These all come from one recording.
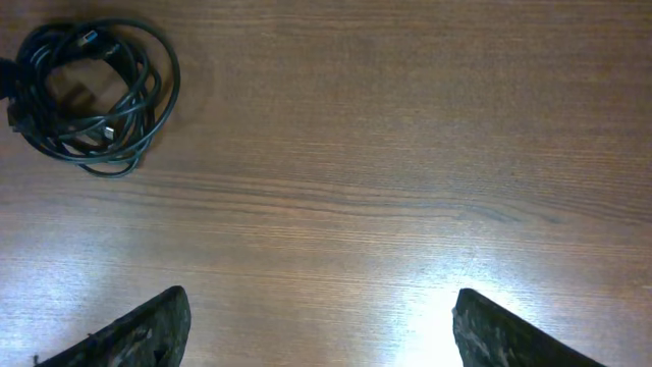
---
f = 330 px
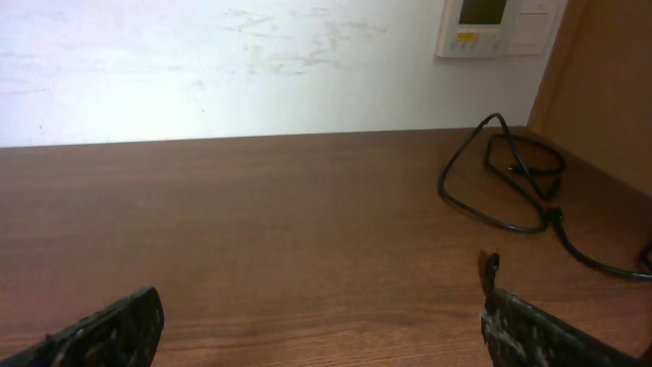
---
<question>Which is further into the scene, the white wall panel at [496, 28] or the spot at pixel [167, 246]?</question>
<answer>the white wall panel at [496, 28]</answer>
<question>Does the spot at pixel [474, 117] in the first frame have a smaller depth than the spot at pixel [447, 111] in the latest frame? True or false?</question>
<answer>true</answer>
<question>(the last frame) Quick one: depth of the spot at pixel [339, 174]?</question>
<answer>507 millimetres</answer>
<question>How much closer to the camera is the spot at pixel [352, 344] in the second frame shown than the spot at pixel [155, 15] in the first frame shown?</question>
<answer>45 millimetres</answer>
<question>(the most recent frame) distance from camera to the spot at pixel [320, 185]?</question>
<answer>479 millimetres</answer>
